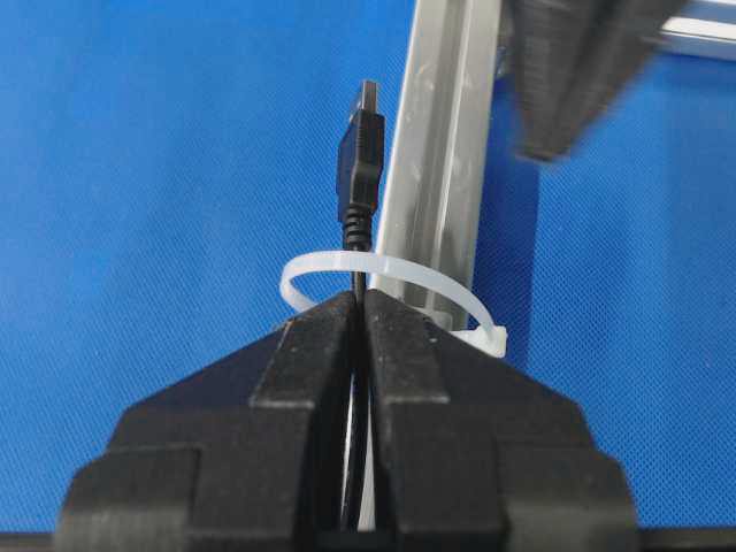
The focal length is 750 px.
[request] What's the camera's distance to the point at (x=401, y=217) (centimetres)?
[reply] 22.3 cm
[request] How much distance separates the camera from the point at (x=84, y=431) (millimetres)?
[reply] 224 mm
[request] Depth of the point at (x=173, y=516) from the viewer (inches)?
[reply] 3.1 in
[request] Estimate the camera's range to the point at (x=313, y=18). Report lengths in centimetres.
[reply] 29.3 cm
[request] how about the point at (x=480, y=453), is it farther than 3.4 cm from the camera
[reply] yep
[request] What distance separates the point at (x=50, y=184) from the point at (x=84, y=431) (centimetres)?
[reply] 9.0 cm
